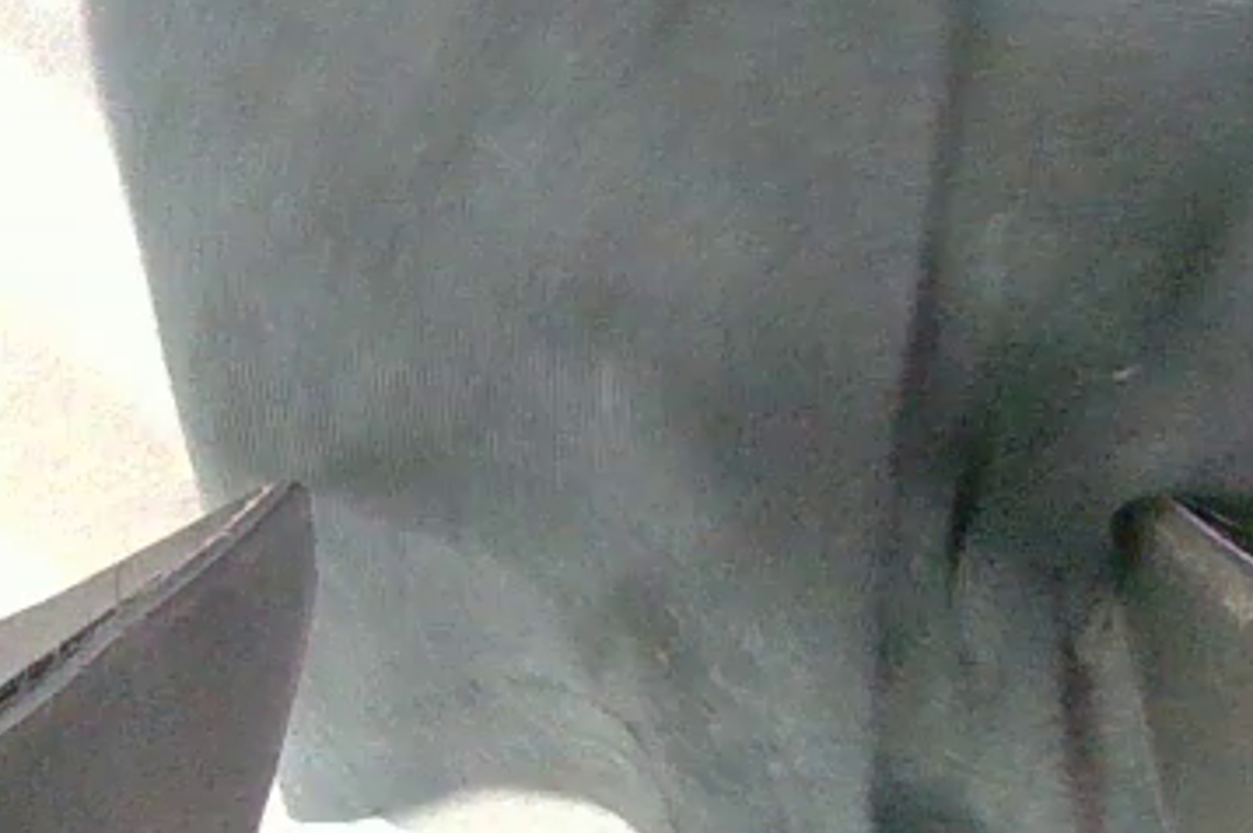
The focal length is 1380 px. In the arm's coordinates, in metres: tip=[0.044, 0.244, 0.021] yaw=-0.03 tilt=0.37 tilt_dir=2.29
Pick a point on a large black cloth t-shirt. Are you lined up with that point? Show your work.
Large black cloth t-shirt: at (838, 40)
Where the gripper would land: (727, 467)
Offset right in the image ~ 0.009 m
Offset up in the image ~ 0.049 m
Image right, in the arm's axes = (cos(yaw), sin(yaw)) = (cos(-0.03), sin(-0.03)) = (1.000, -0.030)
Image up, in the arm's axes = (-sin(yaw), cos(yaw)) = (0.030, 1.000)
Move = offset right * image right + offset up * image up = 0.009 * (1.000, -0.030) + 0.049 * (0.030, 1.000) = (0.010, 0.049) m
Goal = tip + move = (0.044, 0.244) + (0.010, 0.049) = (0.054, 0.293) m
Length of the move = sqrt(0.010**2 + 0.049**2) = 0.050 m
Lined up (within 0.02 m)? 0.050 >= 0.02, so no
